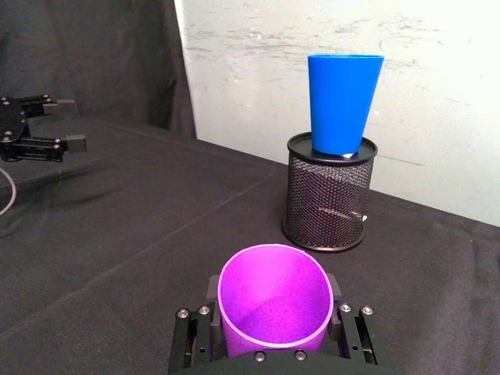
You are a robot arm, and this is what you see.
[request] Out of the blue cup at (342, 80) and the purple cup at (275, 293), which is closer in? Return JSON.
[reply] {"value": "purple cup"}
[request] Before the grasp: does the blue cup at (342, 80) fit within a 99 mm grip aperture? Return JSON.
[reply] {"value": true}
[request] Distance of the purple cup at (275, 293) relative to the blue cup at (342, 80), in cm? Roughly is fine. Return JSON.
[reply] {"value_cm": 17}
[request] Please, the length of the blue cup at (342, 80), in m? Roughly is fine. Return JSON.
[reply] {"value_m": 0.08}
